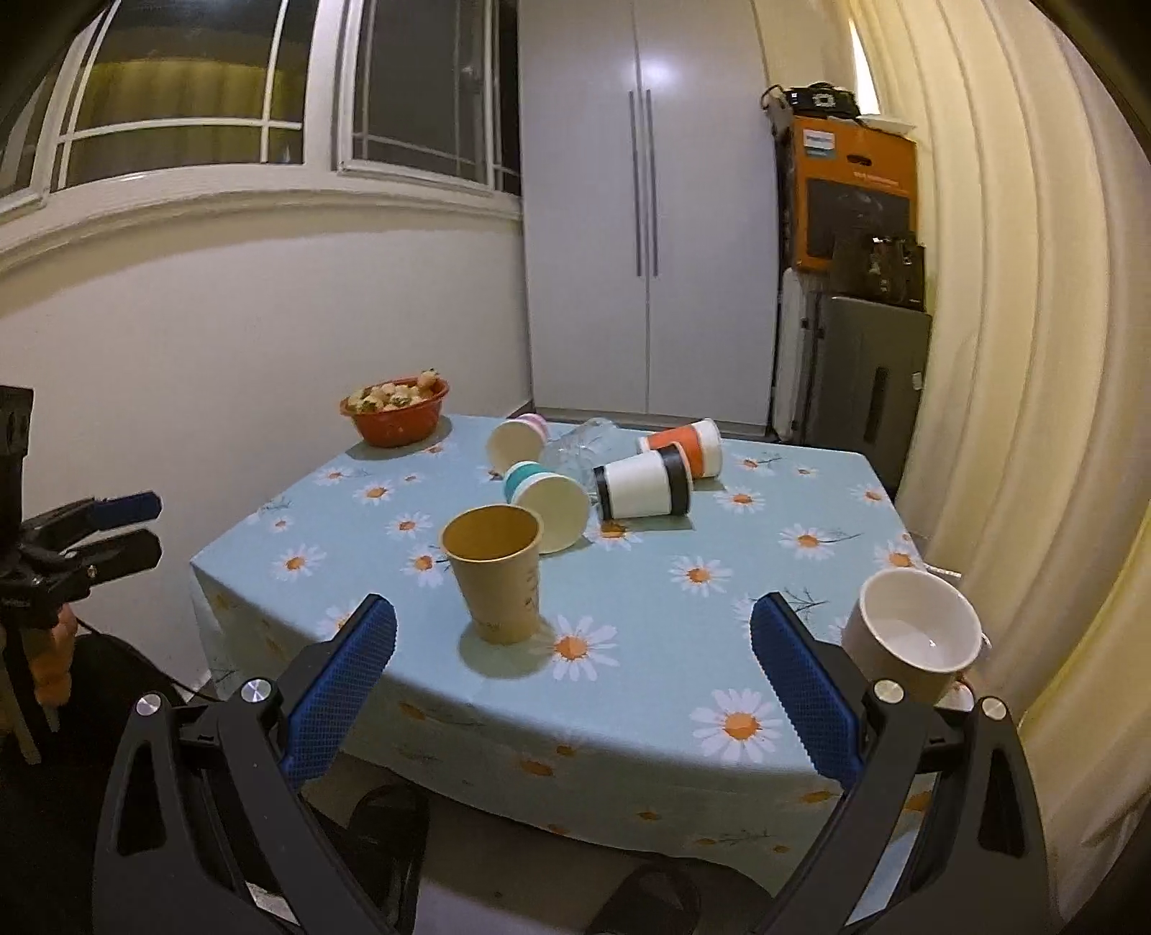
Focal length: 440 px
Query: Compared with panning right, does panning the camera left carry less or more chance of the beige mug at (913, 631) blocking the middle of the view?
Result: less
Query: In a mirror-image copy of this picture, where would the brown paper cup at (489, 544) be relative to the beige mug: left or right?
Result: right
